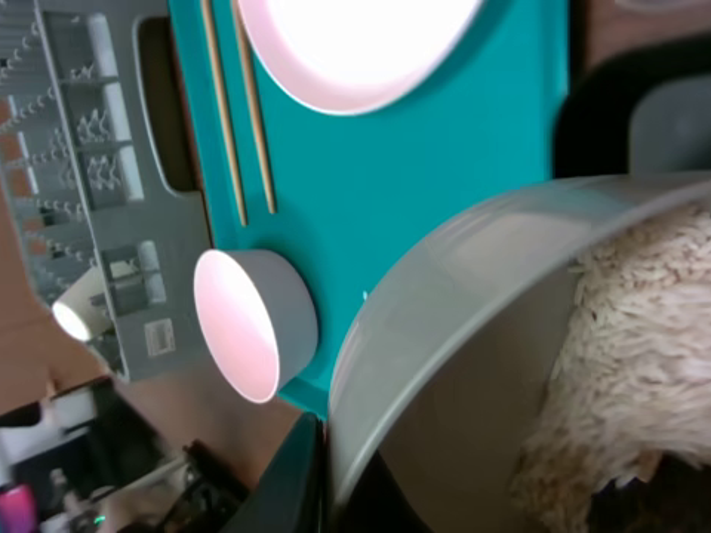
Would you say the point at (440, 473) lies more than 60 mm from where the camera is? True or false?
True.
Looking at this photo, what's the depth of the point at (319, 436)? Reply in plain English.
85 mm or so.
The point at (261, 359) vs the point at (378, 139): is the first one farther from the camera? True or false?
True.
I'm wondering how far the point at (319, 436) is from the point at (261, 359). Reply in plain English.
323 mm or so.
I'd like to know the distance between the point at (199, 151) and the point at (378, 139). Reply in plain English.
Close to 192 mm.
Depth estimate for the point at (227, 168), please. Reply in plain English.
It's roughly 392 mm from the lens.
